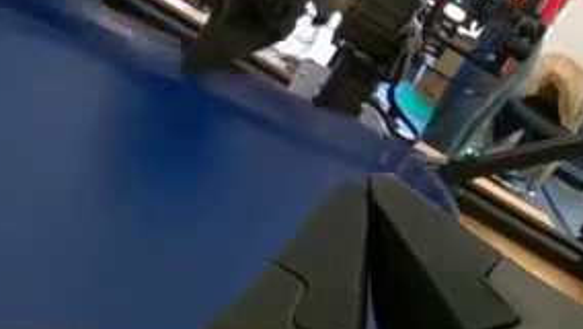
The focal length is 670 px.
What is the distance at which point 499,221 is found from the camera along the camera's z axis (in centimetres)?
80.2

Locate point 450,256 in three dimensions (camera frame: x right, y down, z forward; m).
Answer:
(0.018, 0.010, 0.077)

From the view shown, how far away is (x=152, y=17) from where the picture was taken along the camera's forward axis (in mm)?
763

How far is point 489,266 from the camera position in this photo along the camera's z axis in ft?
0.242

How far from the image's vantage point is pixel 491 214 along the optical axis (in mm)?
802

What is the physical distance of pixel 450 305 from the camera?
0.218 feet

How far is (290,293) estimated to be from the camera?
0.069 metres

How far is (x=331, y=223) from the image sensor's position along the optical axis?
0.287 feet

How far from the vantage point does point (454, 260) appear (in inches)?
2.97

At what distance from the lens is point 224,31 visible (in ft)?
1.756
